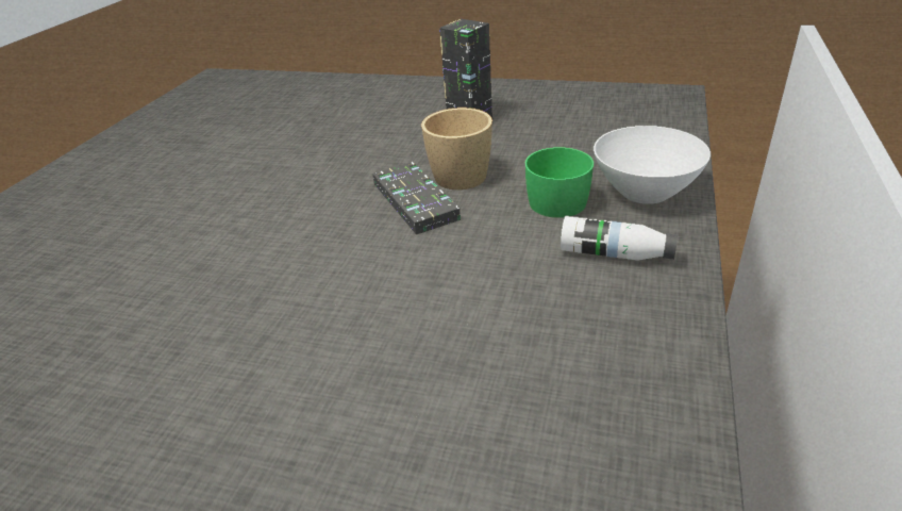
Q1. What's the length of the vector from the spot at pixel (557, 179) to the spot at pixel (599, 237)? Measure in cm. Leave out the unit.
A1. 10.6

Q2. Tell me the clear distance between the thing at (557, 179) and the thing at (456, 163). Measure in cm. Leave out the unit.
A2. 6.9

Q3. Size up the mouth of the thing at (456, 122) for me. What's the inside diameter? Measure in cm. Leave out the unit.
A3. 9.5

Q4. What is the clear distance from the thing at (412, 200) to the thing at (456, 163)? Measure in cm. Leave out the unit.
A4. 1.1

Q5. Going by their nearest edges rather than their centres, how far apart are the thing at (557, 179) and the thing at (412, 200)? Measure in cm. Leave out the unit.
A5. 9.8

